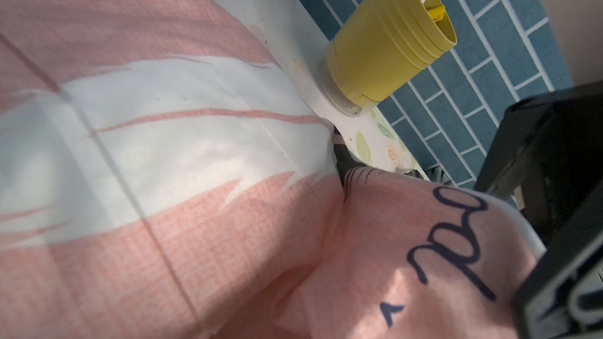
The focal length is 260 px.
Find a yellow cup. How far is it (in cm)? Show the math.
Position in the image: (388, 42)
Endpoints: (356, 9), (410, 78)
Size in the image = √((410 - 356)² + (78 - 9)²) = 88 px
True size ≈ 10.7 cm
Distance from the camera = focal length · true size / size in the image = 260 · 10.7 / 88 = 31.6 cm
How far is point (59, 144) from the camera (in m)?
0.06
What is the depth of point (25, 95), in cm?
6.4
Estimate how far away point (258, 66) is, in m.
0.12
